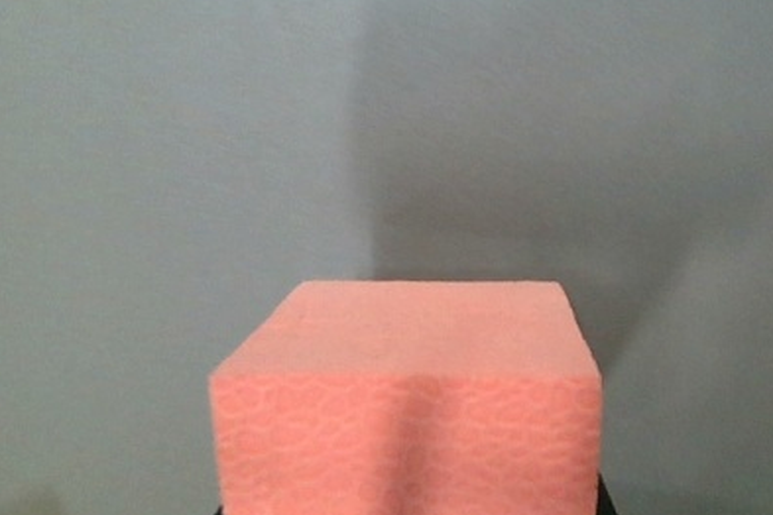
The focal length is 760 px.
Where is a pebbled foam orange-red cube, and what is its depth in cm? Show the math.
Location: (406, 425)
Edge pixels: (219, 475), (596, 475)
Size in pixels = 596 - 219 = 377 px
Physical size ~ 5.7 cm
Depth = focal length * physical size / size in pixels = 760 * 5.7 / 377 = 11.5 cm
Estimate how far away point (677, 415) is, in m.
0.21
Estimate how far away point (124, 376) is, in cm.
21.6
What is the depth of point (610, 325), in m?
0.20
